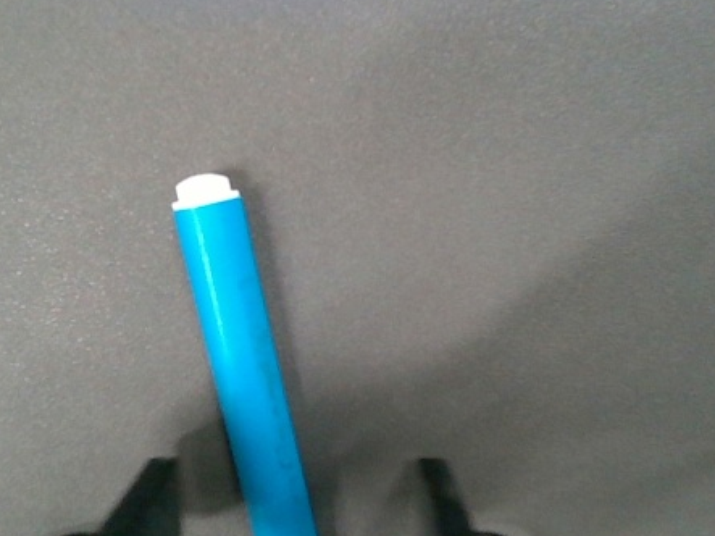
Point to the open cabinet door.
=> No open cabinet door in this image
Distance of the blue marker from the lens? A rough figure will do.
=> Roughly 14 centimetres
